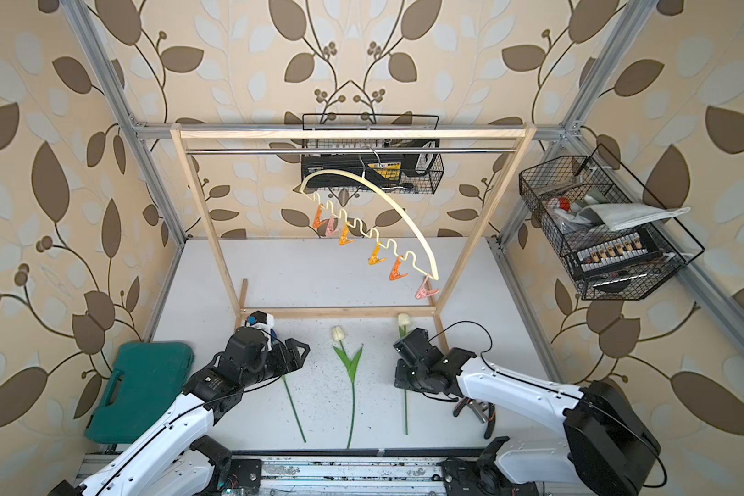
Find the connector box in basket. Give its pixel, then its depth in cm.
(590, 259), 70.9 cm
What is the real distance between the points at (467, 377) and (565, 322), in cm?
59.2
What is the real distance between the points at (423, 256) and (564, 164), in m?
0.652
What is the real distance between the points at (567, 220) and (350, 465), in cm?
74.7
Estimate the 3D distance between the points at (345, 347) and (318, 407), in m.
0.180
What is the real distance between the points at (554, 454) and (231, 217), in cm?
106.3
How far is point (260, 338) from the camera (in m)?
0.620
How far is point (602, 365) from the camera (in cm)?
84.2
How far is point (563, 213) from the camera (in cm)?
78.1
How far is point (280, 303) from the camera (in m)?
1.064
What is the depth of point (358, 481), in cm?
75.9
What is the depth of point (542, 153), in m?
1.001
